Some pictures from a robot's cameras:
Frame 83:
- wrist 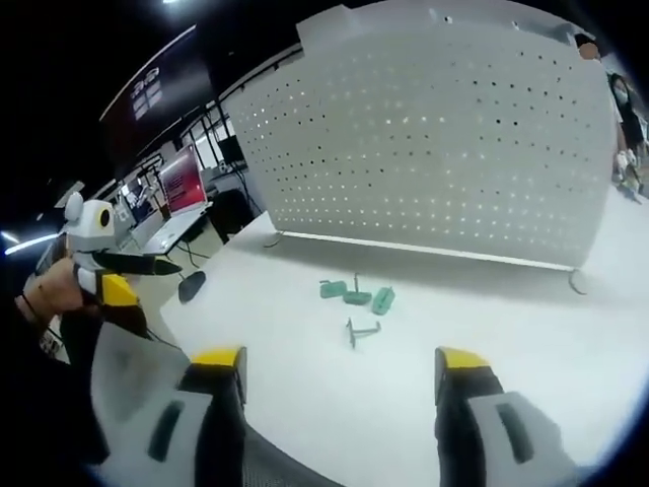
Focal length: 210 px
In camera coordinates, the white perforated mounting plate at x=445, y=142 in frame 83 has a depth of 237 mm.
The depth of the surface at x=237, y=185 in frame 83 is 2465 mm.
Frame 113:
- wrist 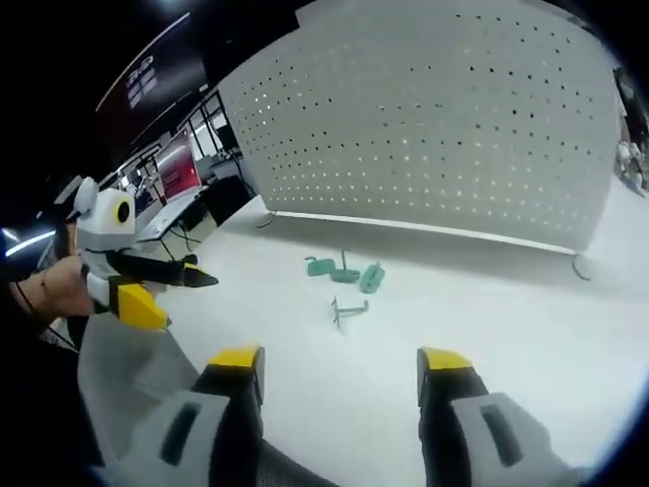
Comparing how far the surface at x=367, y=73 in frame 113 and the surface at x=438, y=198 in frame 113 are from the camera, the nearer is the surface at x=367, y=73 in frame 113.
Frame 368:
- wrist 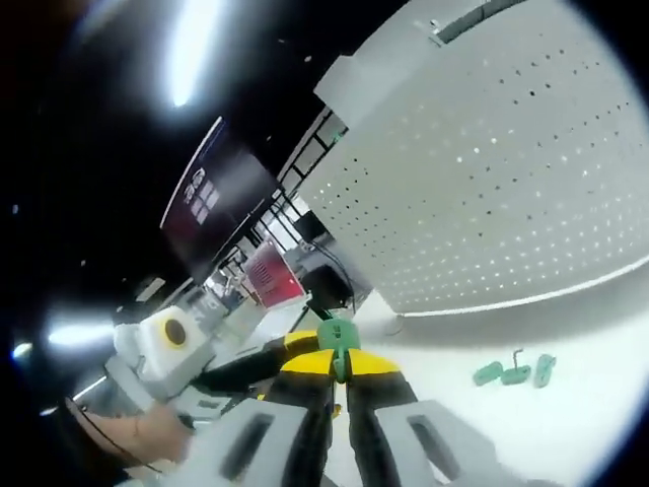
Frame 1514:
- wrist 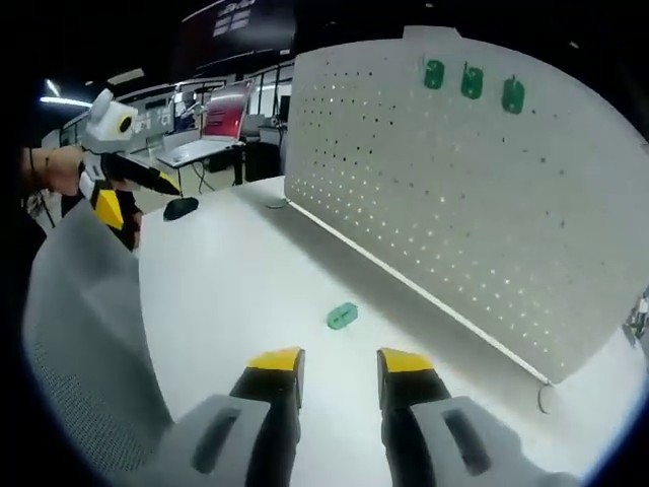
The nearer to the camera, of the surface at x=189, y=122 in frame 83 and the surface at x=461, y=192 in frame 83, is the surface at x=461, y=192 in frame 83.
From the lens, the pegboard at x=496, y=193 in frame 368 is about 202 mm away.
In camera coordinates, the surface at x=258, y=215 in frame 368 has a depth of 620 mm.
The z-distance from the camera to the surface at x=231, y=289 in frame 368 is 4534 mm.
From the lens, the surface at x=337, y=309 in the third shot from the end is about 271 mm away.
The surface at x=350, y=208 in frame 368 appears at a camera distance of 369 mm.
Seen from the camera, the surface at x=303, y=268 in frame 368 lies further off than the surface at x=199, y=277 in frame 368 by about 2673 mm.
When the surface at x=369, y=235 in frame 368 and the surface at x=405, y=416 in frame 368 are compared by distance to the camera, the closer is the surface at x=405, y=416 in frame 368.
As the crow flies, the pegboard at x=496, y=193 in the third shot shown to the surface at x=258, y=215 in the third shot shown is 604 mm.
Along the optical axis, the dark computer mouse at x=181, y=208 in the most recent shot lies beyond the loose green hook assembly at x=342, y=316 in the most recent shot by 150 mm.
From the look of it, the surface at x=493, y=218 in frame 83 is 263 mm from the camera.
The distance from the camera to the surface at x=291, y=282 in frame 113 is 333 mm.
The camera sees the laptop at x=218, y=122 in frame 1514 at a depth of 646 mm.
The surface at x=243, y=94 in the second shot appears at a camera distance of 315 mm.
